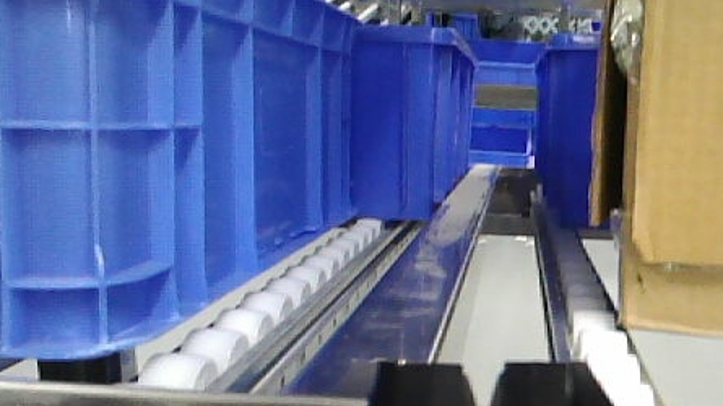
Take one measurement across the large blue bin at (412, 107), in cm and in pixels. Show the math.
Actual span: about 17.2 cm
Edge pixels: (409, 219), (415, 26)
Span in pixels = sqrt((415 - 409)^2 + (219 - 26)^2) = 193 px
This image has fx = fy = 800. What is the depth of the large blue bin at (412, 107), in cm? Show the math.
Distance = focal length * actual span / span in pixels = 800 * 17.2 / 193 = 71.3 cm
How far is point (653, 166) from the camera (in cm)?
36.9
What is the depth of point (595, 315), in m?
0.430
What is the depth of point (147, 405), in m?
0.230
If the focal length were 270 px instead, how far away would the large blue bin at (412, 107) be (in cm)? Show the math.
Distance = focal length * actual span / span in pixels = 270 * 17.2 / 193 = 24.1 cm
